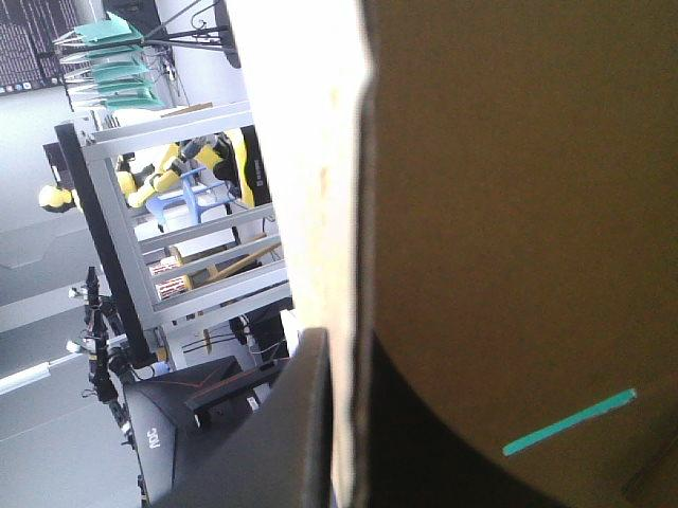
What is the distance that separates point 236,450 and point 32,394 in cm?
310.0

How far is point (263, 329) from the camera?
2.936 m

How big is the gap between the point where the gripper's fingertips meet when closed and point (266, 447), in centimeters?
4.9

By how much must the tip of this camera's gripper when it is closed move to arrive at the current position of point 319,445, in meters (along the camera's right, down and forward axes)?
(-0.004, 0.000, -0.044)

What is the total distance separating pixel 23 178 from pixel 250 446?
3063 mm

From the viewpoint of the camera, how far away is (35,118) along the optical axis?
270.7 cm

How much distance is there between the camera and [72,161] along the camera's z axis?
1.010 metres

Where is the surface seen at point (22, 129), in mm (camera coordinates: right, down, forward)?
(-1583, -501, 2688)

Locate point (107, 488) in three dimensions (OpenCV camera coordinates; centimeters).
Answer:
(-102.4, 117.8, 238.8)

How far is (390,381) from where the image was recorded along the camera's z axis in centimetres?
9.0

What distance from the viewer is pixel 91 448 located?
250.8 centimetres

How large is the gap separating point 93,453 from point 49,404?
1.217 ft

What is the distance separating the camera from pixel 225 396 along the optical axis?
200.2 cm

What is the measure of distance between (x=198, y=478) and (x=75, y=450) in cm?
290.3

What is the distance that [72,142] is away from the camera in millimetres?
1005

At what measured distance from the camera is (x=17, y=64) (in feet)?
8.819

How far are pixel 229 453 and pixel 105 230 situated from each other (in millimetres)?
1077

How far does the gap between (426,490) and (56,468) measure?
2.920 metres

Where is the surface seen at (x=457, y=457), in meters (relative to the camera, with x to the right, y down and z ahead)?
(0.016, 0.030, 0.068)

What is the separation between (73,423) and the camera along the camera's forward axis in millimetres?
2585
